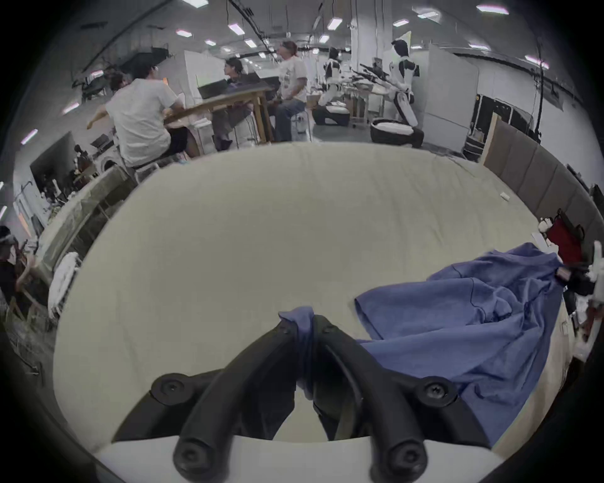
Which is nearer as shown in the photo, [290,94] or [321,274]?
[321,274]

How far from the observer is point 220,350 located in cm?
19.6

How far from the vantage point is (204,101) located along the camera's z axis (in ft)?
3.341

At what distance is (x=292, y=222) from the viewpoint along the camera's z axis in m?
0.353

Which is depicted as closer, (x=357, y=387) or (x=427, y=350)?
(x=357, y=387)

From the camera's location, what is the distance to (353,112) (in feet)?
10.427

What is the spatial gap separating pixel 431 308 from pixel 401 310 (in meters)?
0.045

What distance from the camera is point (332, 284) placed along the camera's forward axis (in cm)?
25.9

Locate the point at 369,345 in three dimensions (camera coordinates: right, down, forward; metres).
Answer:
(0.069, 0.108, 0.158)

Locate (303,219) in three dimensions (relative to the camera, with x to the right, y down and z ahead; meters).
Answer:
(0.001, -0.046, 0.359)

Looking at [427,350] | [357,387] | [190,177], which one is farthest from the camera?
[190,177]

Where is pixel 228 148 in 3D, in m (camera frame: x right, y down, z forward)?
(-0.886, -1.119, 1.831)

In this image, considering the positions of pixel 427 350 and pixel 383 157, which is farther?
pixel 383 157

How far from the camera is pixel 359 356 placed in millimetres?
68

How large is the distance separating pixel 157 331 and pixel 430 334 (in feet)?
1.272

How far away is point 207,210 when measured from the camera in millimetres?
406

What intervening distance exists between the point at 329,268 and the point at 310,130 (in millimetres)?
2975

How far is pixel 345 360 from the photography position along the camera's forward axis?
0.067m

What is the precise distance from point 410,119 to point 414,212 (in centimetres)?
231.0

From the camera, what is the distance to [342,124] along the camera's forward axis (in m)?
2.779

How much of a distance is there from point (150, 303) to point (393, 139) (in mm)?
2539

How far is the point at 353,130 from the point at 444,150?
5.433 feet

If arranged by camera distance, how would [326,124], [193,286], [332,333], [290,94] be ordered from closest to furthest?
[332,333]
[193,286]
[290,94]
[326,124]
